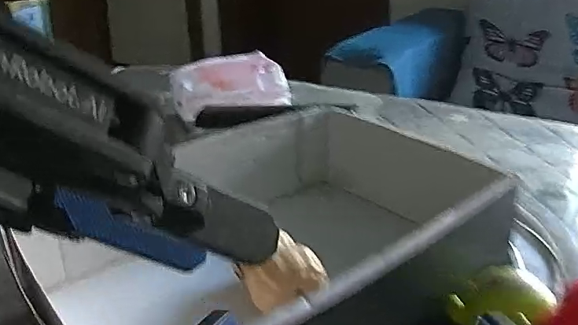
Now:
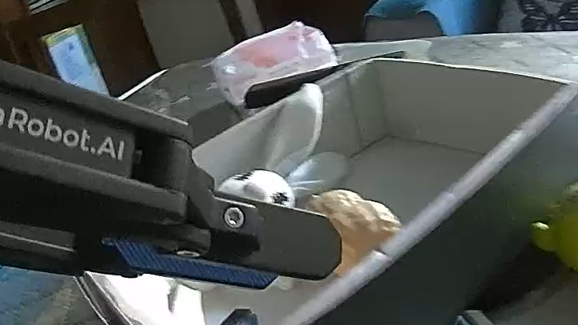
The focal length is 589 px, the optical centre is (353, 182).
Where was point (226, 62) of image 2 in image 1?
[185, 77]
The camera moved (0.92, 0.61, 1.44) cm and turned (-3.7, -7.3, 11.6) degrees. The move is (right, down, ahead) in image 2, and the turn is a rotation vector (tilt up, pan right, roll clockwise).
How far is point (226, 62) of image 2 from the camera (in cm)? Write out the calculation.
Same point in image 1: (185, 77)
Lens distortion: too large to triangulate
Depth ≈ 61.1 cm
